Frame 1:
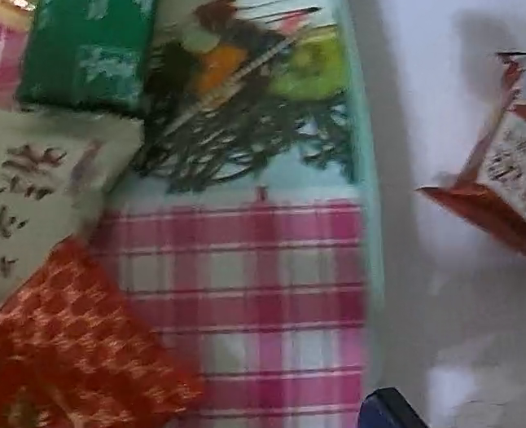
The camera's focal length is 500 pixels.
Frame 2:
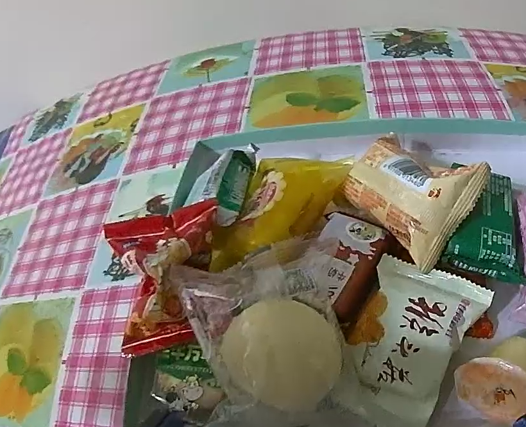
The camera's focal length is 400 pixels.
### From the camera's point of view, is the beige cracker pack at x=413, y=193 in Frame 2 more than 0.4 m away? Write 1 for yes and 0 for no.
0

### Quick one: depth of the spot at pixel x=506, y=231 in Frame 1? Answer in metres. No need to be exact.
0.14

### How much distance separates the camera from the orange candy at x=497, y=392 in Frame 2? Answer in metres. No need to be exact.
0.15

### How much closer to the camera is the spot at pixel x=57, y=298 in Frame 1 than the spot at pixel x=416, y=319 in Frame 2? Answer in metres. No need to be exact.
0.05

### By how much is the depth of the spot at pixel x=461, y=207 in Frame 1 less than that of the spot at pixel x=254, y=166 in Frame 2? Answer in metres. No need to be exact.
0.13

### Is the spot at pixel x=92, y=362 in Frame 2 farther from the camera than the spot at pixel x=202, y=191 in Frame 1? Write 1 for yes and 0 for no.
1

